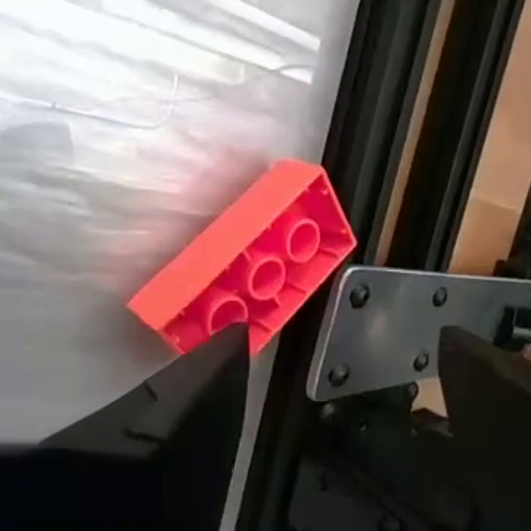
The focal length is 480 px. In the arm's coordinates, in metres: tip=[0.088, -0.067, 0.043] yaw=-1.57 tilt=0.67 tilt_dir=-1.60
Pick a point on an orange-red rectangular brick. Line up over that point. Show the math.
Orange-red rectangular brick: pixel (248, 257)
Going straight down, the gripper lands at: (249, 286)
Gap right in the image: about 0.001 m
Gap up in the image: about 0.009 m
Image right, in the arm's axes = (cos(yaw), sin(yaw)) = (cos(-1.57), sin(-1.57)) = (0.001, -1.000)
Image up, in the arm's axes = (-sin(yaw), cos(yaw)) = (1.000, 0.001)
Move = gap right * image right + gap up * image up = 0.001 * (0.001, -1.000) + 0.009 * (1.000, 0.001) = (0.009, -0.001) m
Target = tip + move = (0.088, -0.067) + (0.009, -0.001) = (0.097, -0.068) m
Distance to move = sqrt(0.009^2 + (-0.001)^2) = 0.009 m
Lined up before moving (within 0.02 m)? 0.009 < 0.02, so yes
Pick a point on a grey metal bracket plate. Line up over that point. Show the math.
Grey metal bracket plate: pixel (422, 332)
Going straight down, the gripper lands at: (249, 286)
Gap right in the image: about 0.091 m
Gap up in the image: about -0.049 m
Image right, in the arm's axes = (cos(yaw), sin(yaw)) = (cos(-1.57), sin(-1.57)) = (0.001, -1.000)
Image up, in the arm's axes = (-sin(yaw), cos(yaw)) = (1.000, 0.001)
Move = gap right * image right + gap up * image up = 0.091 * (0.001, -1.000) + (-0.049) * (1.000, 0.001) = (-0.049, -0.091) m
Target = tip + move = (0.088, -0.067) + (-0.049, -0.091) = (0.039, -0.158) m
Distance to move = sqrt((-0.049)^2 + (-0.091)^2) = 0.103 m
Lined up before moving (within 0.02 m)? 0.103 >= 0.02, so no
